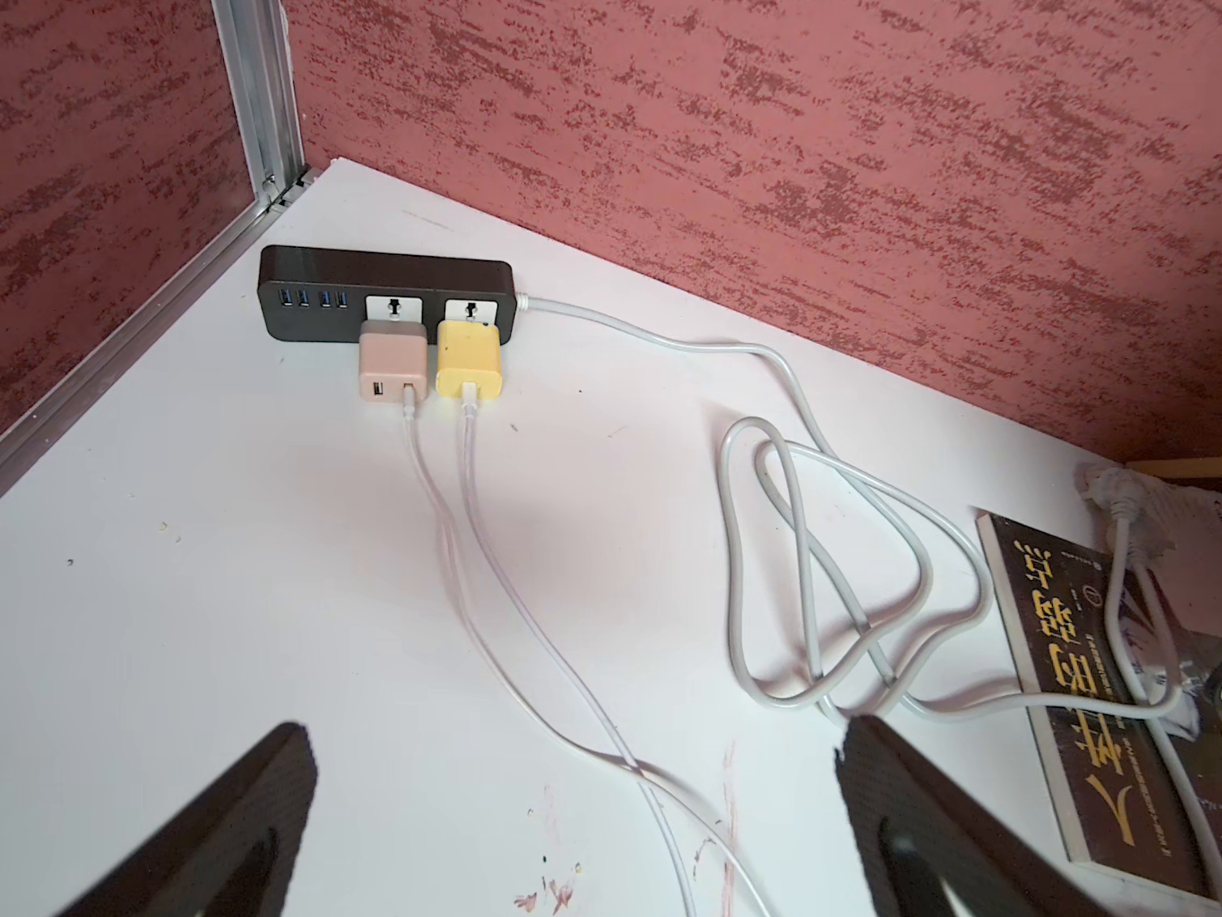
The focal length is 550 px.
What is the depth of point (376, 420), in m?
0.35
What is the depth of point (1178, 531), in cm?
46.6
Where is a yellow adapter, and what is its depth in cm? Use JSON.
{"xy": [466, 343], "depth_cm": 36.6}
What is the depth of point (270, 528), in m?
0.30
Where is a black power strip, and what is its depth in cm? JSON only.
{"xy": [321, 288], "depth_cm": 33.5}
